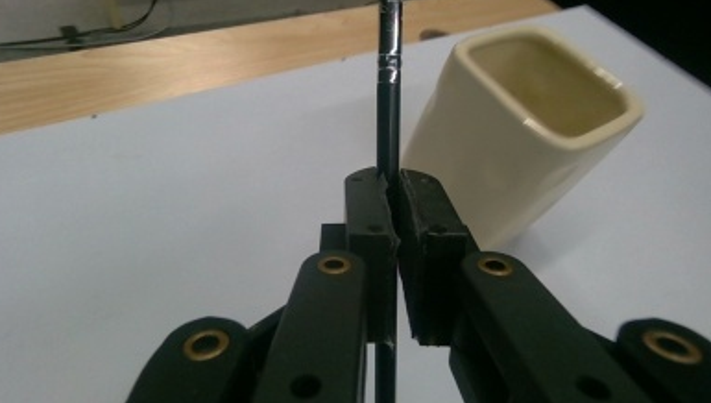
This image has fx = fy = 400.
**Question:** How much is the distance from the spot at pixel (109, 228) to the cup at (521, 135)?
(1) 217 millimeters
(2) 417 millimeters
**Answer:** 1

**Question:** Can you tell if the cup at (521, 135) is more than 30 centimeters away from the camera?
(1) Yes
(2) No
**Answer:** 2

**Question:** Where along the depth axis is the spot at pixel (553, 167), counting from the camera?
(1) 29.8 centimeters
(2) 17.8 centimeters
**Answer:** 2

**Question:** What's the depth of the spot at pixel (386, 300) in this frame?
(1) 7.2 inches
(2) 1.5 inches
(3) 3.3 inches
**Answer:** 3

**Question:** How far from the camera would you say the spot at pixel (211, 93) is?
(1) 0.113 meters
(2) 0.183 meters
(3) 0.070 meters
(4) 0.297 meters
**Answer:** 4

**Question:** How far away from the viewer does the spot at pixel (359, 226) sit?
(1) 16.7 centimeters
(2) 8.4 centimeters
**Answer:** 2

